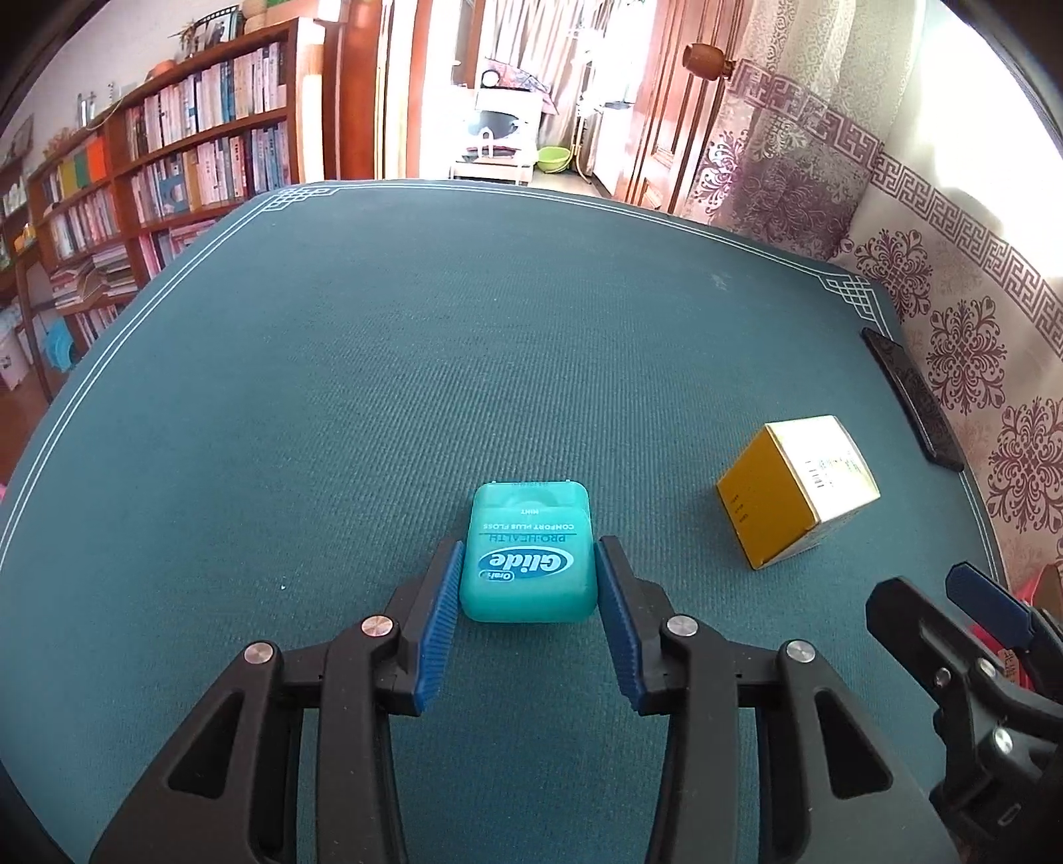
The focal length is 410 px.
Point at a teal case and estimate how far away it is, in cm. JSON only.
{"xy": [529, 556], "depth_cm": 11.4}
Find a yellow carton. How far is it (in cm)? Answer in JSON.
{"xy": [798, 481], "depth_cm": 12.0}
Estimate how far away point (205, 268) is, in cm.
23.7
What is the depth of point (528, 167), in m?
2.637
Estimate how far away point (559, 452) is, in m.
0.169
